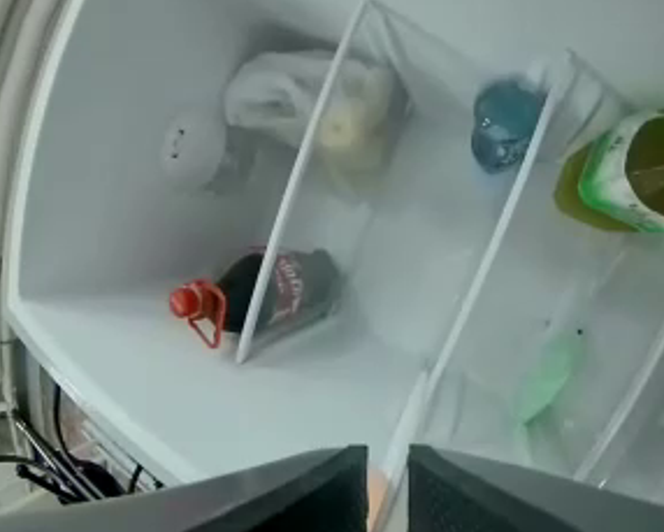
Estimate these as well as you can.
Q: what depth is the red-capped dark bottle at column 240, row 291 at
a. 626 mm b. 385 mm
A: b.
Q: whether pixel column 537, row 268 is farther from the viewer than pixel column 70, row 312
a. No b. Yes
A: b.
Q: is pixel column 286, row 8 closer than 200 mm to the camera
a. No b. Yes
A: a.
Q: Between pixel column 91, row 444 and pixel column 463, row 340, which is nearer the lens?
a. pixel column 91, row 444 b. pixel column 463, row 340
A: b.
Q: In this photo, does pixel column 477, row 15 lie less than 120 mm from the point the shot was taken from?
a. No b. Yes
A: a.
Q: how about pixel column 361, row 94, is it farther than 900 mm from the camera
a. No b. Yes
A: a.
Q: How far is pixel column 70, row 312 to the red-capped dark bottle at column 240, row 291?
a. 112 mm b. 195 mm
A: b.
Q: How much is the distance from pixel column 537, row 268 to pixel column 286, row 8?
a. 503 mm b. 800 mm c. 316 mm d. 198 mm
A: a.
